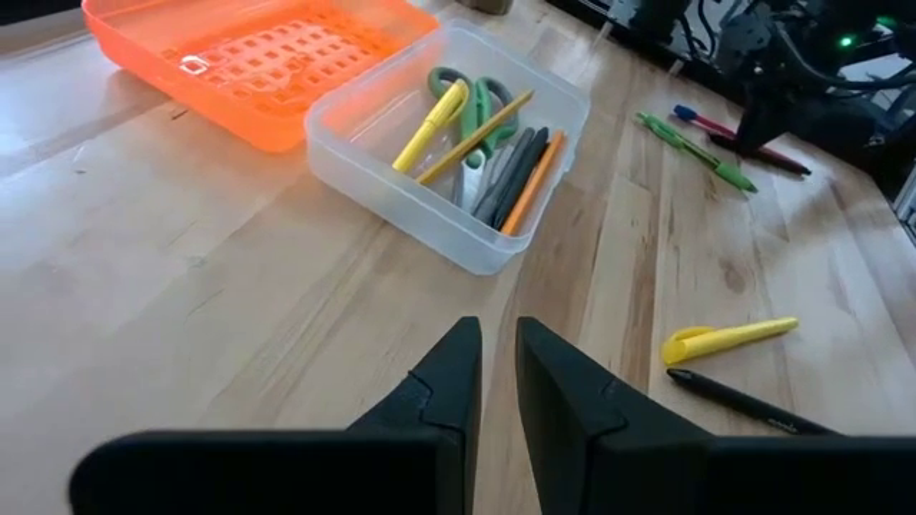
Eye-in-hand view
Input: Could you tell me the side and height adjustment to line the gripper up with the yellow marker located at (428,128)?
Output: 0.032 m to the left and 0.034 m up
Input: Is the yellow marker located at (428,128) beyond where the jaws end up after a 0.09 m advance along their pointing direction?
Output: Yes
